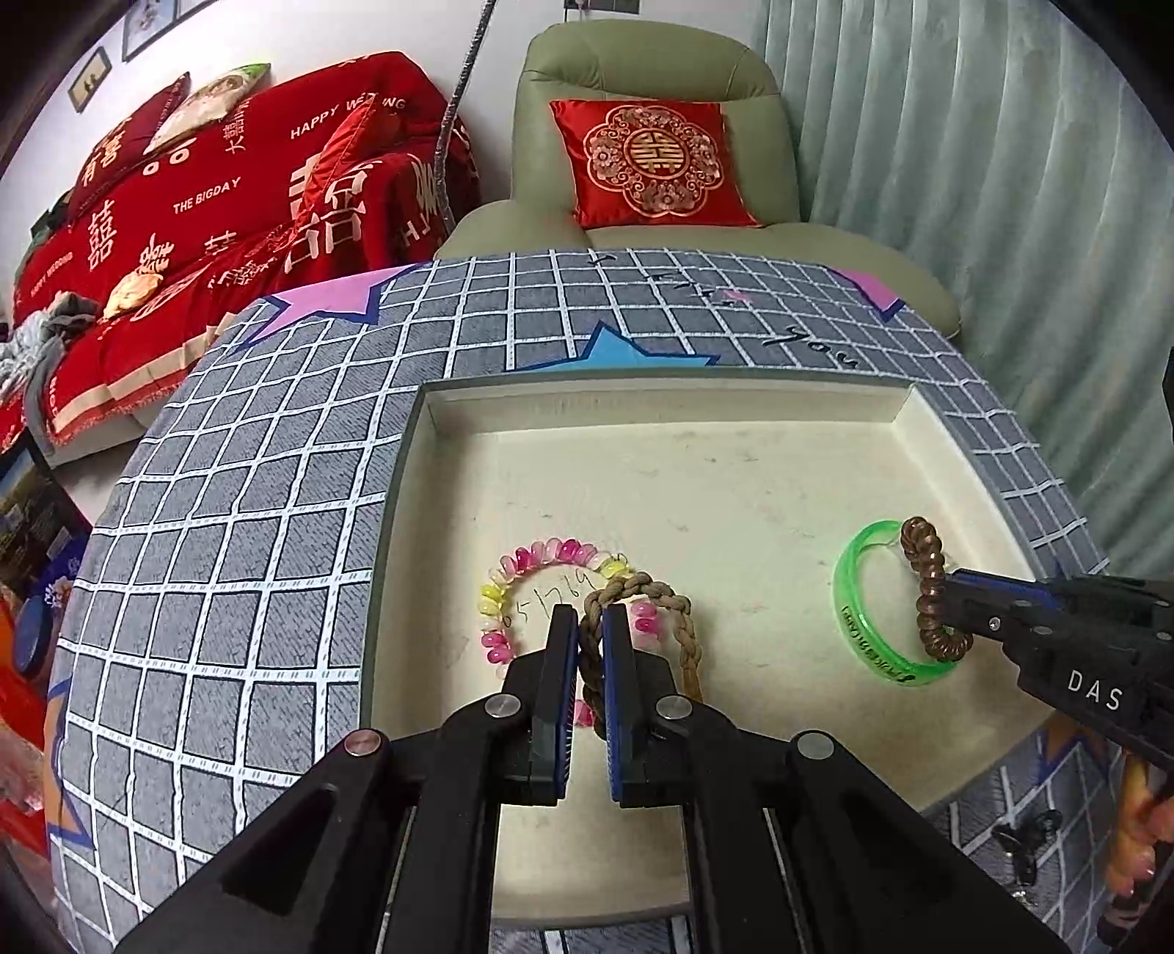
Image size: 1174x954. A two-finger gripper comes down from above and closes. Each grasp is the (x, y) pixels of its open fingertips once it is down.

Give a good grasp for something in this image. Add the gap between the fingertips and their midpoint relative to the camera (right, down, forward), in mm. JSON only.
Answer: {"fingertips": [[858, 521], [906, 699]], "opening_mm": 89, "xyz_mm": [126, 43, 163]}

